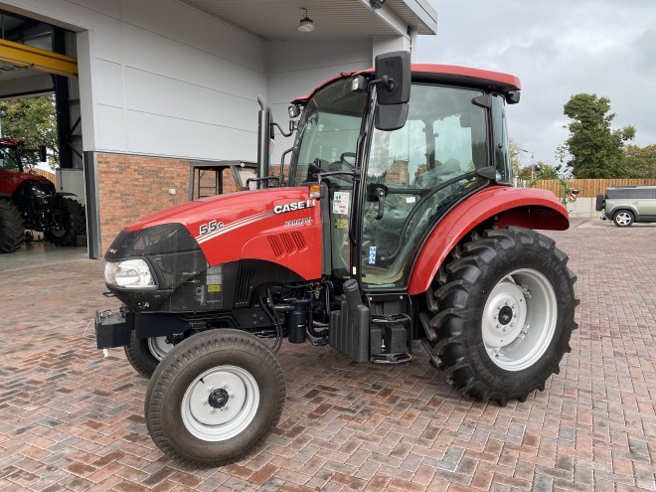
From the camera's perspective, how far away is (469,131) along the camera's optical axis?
3604 mm

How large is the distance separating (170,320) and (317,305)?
978 millimetres

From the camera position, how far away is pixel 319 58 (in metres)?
14.0

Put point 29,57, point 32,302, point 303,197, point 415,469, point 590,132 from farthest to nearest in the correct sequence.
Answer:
point 590,132 > point 29,57 > point 32,302 > point 303,197 > point 415,469

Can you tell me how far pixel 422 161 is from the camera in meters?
3.45

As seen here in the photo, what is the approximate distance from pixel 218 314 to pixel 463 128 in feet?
7.02

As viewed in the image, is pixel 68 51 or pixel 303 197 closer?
pixel 303 197

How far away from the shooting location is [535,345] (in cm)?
364

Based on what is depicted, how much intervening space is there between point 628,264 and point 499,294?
26.1 ft

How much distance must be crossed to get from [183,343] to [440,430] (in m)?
1.65

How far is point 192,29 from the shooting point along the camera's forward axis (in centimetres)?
1191

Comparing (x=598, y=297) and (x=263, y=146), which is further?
(x=598, y=297)

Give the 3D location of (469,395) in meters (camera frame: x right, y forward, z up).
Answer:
(0.95, 3.34, -1.00)

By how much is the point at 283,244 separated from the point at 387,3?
34.8 ft

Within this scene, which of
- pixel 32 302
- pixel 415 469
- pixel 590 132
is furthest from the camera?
pixel 590 132

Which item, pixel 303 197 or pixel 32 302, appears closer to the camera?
pixel 303 197

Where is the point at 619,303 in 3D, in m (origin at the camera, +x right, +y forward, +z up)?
(3.84, 6.58, -0.76)

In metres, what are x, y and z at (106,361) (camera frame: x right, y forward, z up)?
(-1.93, 4.36, -1.01)

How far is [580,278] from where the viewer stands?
8.49 metres

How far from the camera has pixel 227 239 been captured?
2.93m

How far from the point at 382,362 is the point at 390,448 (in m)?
0.55

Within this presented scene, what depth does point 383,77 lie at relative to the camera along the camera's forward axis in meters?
2.87

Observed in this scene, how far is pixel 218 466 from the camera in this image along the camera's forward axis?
8.91 ft
